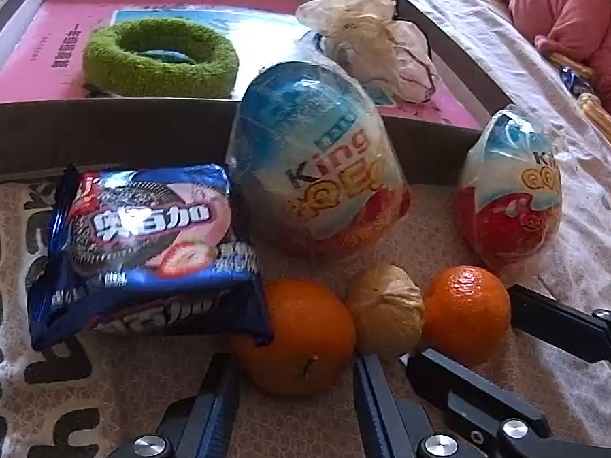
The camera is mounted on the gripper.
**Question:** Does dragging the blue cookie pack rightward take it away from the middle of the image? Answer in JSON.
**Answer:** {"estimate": "no"}

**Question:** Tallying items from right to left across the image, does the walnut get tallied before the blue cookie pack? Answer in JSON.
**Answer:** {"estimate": "yes"}

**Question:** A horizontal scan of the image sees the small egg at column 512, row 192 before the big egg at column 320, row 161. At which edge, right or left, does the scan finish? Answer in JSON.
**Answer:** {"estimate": "left"}

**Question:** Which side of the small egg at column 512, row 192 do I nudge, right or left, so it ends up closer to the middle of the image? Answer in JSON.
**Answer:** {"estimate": "right"}

